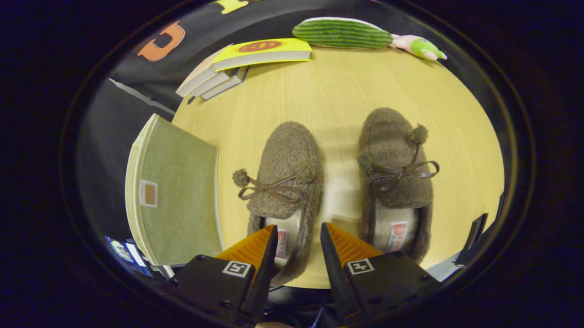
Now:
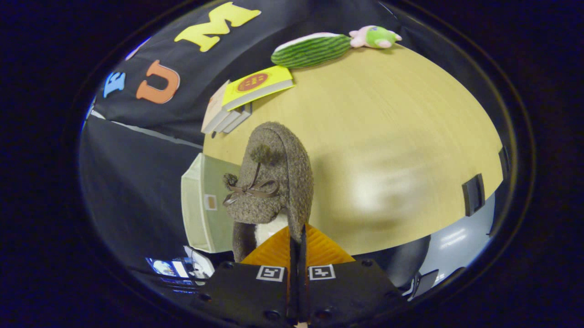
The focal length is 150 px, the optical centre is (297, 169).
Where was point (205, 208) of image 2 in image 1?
[140, 201]
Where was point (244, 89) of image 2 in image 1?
[246, 50]
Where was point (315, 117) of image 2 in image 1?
[330, 100]
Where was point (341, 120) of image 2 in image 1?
[366, 114]
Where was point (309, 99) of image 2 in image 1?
[326, 77]
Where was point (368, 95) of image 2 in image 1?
[403, 96]
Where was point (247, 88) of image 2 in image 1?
[251, 50]
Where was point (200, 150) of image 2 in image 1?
[170, 116]
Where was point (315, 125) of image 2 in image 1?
[328, 110]
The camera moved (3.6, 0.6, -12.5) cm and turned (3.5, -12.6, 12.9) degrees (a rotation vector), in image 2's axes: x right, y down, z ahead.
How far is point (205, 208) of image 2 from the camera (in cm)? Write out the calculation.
In image 1: (140, 201)
Lens distortion: too large to triangulate
Estimated depth ≈ 27.1 cm
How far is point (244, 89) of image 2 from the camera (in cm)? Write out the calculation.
In image 1: (246, 50)
Lens distortion: too large to triangulate
Estimated depth ≈ 43.8 cm
